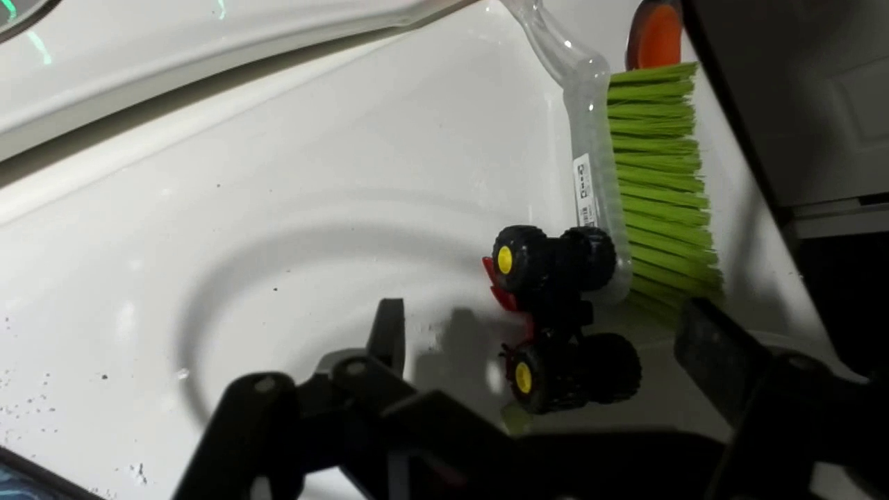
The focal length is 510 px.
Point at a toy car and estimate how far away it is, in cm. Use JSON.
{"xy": [559, 312], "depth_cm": 23.0}
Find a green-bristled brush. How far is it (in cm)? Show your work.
Position in the image: (662, 187)
Endpoints: (620, 198), (704, 188)
Size in the image = √((704 − 620)² + (198 − 188)²) = 85 px
Physical size ≈ 4.2 cm
Depth = focal length × physical size / size in the image = 510 × 4.2 / 85 = 25.2 cm
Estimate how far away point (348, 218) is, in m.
0.227
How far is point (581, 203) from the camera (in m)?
0.268
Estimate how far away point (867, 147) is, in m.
1.122
